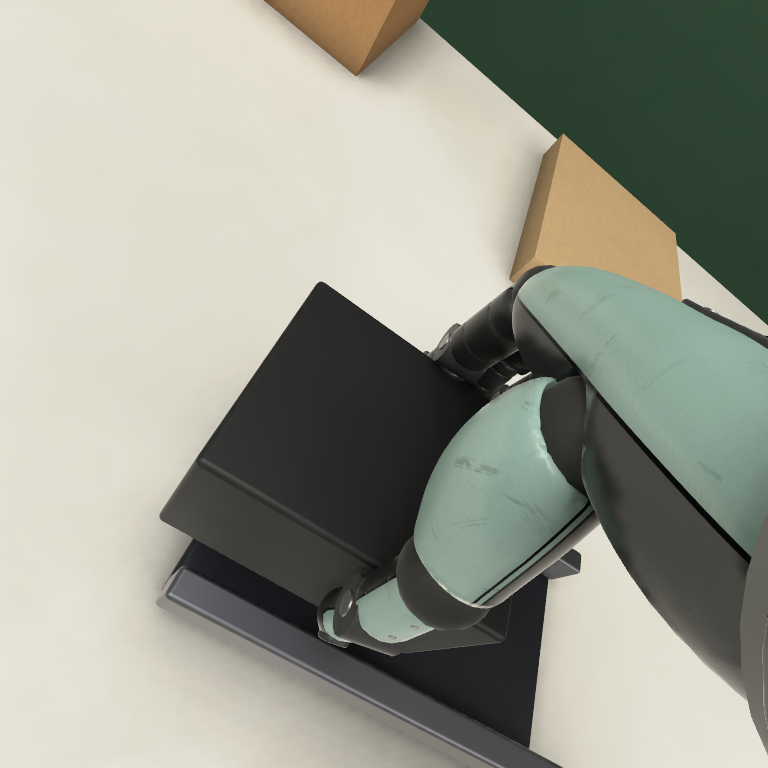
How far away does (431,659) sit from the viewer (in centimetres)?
22.8

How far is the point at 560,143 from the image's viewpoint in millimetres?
546

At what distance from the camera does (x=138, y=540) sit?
0.200 metres

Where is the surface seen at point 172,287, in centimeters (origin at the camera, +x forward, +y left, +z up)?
(25.9, 10.7, 4.9)

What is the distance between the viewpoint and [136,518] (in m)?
0.203

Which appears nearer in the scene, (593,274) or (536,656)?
(593,274)

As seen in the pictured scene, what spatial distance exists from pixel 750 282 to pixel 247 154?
43.93 inches

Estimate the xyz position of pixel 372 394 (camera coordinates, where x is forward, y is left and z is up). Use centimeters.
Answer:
(16.1, 0.4, -0.3)

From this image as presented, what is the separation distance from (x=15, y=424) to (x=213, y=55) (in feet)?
0.983

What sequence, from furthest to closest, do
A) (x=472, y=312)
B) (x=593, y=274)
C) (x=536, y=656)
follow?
(x=472, y=312) > (x=536, y=656) > (x=593, y=274)

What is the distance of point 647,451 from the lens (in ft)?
0.219

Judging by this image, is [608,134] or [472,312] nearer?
[472,312]

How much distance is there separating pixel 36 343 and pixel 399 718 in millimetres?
208

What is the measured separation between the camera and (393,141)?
432 millimetres

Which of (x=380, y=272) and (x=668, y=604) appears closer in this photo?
(x=668, y=604)

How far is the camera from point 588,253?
17.92 inches

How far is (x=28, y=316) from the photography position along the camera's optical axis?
0.217m

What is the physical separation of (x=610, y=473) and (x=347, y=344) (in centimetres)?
10.6

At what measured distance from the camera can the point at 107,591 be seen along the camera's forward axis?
0.187 m

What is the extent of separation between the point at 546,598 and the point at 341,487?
205 millimetres

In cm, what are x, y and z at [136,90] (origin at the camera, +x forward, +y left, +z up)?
(30.9, 15.0, 17.8)

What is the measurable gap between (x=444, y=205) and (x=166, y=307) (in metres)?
0.261

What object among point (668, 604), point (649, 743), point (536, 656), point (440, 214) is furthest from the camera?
point (440, 214)
